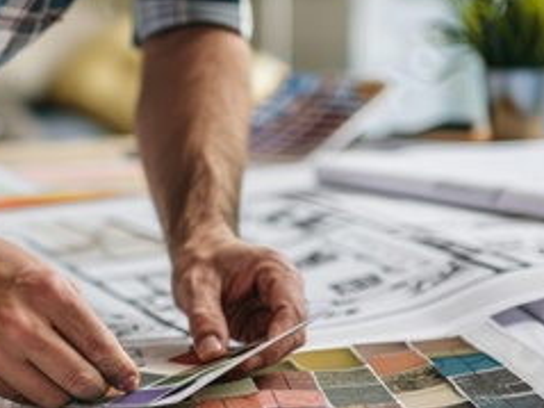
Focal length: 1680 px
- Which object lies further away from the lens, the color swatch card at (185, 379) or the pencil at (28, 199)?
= pencil
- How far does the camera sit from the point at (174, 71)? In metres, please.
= 1.31
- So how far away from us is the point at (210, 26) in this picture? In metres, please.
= 1.33
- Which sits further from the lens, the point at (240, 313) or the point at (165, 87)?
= point at (165, 87)
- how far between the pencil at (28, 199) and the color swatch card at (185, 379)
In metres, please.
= 0.60
